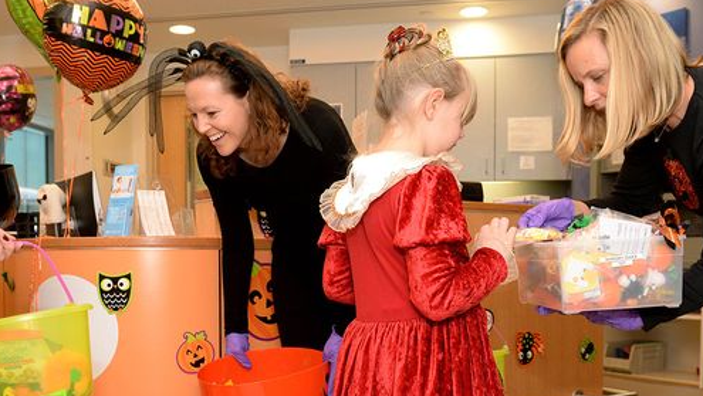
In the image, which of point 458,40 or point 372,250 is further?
point 458,40

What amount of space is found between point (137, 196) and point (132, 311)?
517 millimetres

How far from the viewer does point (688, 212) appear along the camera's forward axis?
198 centimetres

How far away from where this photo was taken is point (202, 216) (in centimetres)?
342

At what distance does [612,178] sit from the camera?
219 inches

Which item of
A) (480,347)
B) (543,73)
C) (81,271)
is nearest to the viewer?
(480,347)

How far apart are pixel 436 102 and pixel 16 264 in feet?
6.07

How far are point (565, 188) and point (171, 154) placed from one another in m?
3.57

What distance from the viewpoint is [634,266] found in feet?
5.10

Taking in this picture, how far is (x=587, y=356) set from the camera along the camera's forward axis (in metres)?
3.51

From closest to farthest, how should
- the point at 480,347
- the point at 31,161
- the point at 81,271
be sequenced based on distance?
the point at 480,347 < the point at 81,271 < the point at 31,161

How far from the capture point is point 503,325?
324 cm

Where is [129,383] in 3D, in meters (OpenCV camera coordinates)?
(-0.67, 0.57, 2.51)

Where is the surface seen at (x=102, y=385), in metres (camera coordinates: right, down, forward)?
(-0.76, 0.57, 2.51)

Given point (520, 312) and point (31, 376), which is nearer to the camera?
point (31, 376)

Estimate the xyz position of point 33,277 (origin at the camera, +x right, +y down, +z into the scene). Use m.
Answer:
(-1.03, 0.26, 2.69)

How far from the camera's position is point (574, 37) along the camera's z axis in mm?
1737

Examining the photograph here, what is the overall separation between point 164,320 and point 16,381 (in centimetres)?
84

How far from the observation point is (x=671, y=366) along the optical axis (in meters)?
5.25

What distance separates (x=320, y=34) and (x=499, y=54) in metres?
1.42

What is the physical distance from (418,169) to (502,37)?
16.2 ft

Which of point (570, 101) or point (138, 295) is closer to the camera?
point (570, 101)

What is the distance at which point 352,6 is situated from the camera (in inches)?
239
